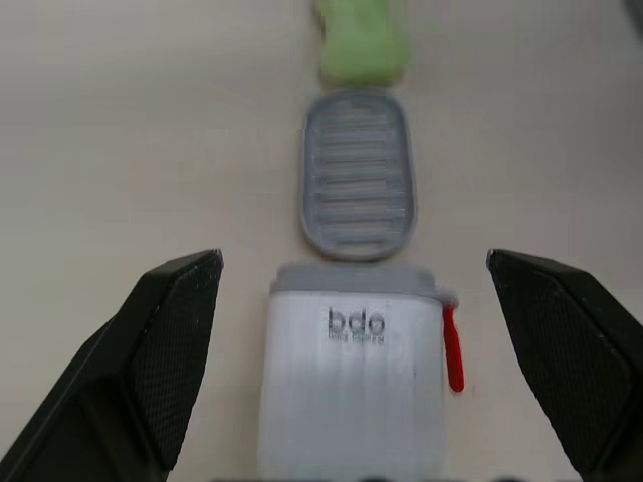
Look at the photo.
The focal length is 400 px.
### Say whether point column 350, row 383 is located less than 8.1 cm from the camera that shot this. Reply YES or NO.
NO.

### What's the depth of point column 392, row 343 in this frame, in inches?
5.0 in.

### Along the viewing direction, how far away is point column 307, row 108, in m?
0.200 m.

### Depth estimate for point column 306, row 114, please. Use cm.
19.7 cm.

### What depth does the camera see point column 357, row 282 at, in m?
0.136 m.

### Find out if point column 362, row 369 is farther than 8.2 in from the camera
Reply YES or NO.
NO.

